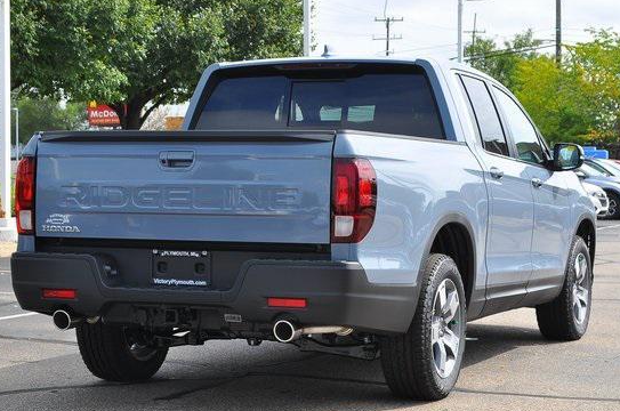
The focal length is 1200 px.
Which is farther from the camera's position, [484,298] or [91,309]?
[484,298]

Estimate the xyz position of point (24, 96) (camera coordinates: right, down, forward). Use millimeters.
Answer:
(-7518, -2872, 31709)

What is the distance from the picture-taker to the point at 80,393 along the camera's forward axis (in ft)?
23.4

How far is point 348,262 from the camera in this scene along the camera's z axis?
19.8ft

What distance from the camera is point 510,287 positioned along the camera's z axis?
809 centimetres

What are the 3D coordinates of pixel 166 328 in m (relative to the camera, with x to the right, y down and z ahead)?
(-0.79, 0.68, 6.62)

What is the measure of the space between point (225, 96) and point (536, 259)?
8.08 feet

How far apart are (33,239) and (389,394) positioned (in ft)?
7.33

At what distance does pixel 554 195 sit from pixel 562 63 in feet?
173

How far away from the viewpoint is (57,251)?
669 centimetres

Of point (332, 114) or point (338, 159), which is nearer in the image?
point (338, 159)

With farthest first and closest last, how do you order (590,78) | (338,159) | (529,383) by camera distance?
(590,78)
(529,383)
(338,159)

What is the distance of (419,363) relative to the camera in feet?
21.5

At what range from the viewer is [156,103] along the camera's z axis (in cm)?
4142

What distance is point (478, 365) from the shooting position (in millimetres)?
8245

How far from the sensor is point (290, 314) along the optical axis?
6079 mm

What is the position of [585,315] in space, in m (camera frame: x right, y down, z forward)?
(2.21, 0.88, 9.67)

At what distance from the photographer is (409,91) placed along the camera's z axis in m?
7.76

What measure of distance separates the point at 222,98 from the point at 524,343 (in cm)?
314

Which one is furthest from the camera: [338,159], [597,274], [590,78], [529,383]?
[590,78]

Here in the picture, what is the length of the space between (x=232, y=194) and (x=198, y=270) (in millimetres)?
443

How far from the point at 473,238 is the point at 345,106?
1.28m

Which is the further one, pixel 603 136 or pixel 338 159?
pixel 603 136
